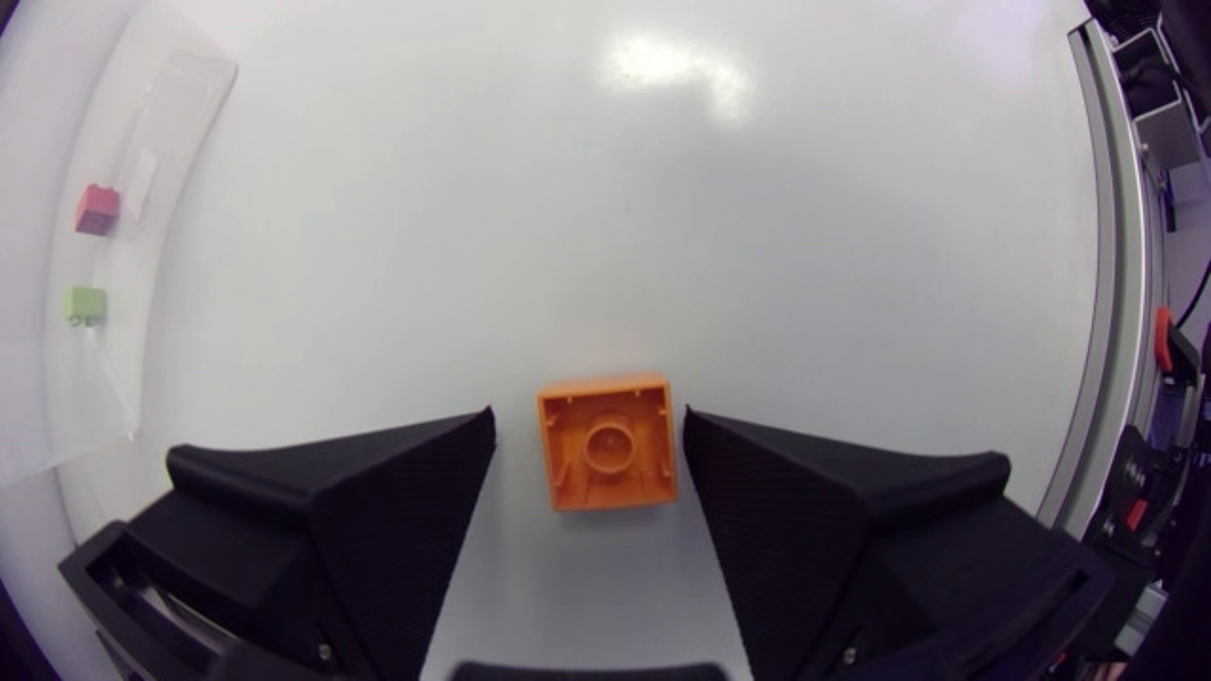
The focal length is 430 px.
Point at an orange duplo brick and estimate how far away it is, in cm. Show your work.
Position in the image: (602, 415)
Opposite edges: (545, 449), (670, 436)
Size in pixels = √((670 - 545)² + (449 - 436)²) = 126 px
Physical size ≈ 3.1 cm
Depth = focal length · physical size / size in pixels = 430 · 3.1 / 126 = 10.6 cm
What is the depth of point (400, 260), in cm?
12.7
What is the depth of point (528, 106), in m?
0.123
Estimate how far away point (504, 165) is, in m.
0.124
